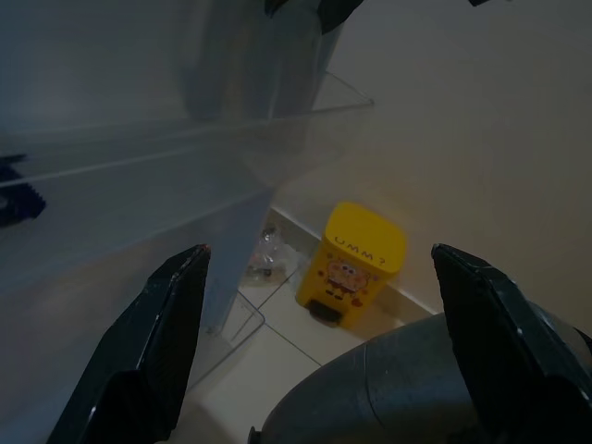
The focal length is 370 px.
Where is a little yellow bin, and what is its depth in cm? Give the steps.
Position in the image: (360, 262)
Edges: (317, 252), (387, 282)
Apparent size = √((387 − 317)² + (282 − 252)²) = 76 px
Real size ≈ 20.1 cm
Distance = focal length × real size ÷ apparent size = 370 × 20.1 ÷ 76 = 97.9 cm
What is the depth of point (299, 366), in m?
0.95
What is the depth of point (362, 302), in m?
1.03
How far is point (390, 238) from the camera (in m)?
1.04
